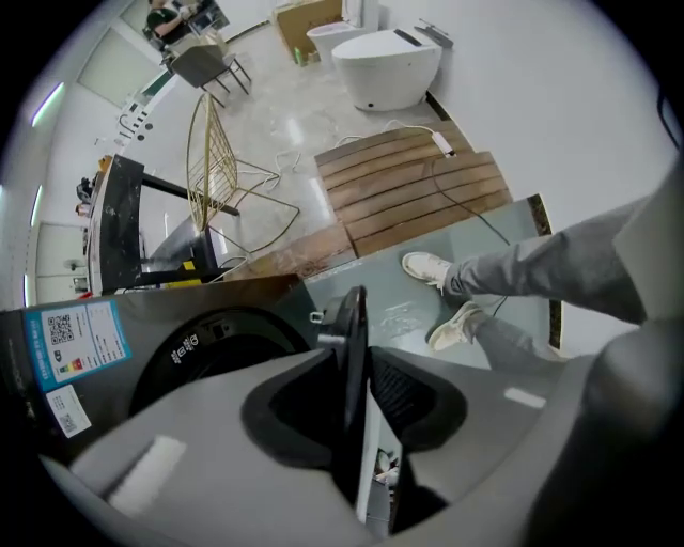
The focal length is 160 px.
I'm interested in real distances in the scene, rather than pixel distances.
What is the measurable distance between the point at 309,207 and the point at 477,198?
0.939 metres

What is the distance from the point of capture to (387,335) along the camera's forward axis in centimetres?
62.3

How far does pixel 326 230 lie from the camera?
2.071 feet

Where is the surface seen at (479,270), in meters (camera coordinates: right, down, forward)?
(0.377, 0.003, 0.378)

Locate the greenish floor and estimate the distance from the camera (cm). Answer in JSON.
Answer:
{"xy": [406, 311], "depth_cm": 61.0}

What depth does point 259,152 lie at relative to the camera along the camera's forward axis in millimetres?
955

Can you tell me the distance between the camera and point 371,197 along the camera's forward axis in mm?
703

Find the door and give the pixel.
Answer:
(352,315)

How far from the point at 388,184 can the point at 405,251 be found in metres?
0.347

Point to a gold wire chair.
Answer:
[220, 171]

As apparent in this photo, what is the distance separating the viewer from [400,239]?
2.288 ft

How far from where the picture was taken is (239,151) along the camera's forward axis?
0.972 metres

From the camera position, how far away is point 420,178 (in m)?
0.678

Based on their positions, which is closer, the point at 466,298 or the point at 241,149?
the point at 466,298

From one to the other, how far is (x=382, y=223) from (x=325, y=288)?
0.382 metres

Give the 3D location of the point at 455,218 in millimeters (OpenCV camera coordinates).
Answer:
(529, -248, 666)

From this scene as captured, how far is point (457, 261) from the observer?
58.1 cm

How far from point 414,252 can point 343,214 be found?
0.357 metres

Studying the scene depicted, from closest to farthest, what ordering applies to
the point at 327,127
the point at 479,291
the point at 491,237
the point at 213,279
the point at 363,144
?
the point at 479,291 < the point at 491,237 < the point at 213,279 < the point at 363,144 < the point at 327,127

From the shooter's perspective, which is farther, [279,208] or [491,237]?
[279,208]

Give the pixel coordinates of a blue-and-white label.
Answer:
(68, 342)

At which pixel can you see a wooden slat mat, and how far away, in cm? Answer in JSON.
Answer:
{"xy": [410, 192], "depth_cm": 68.4}
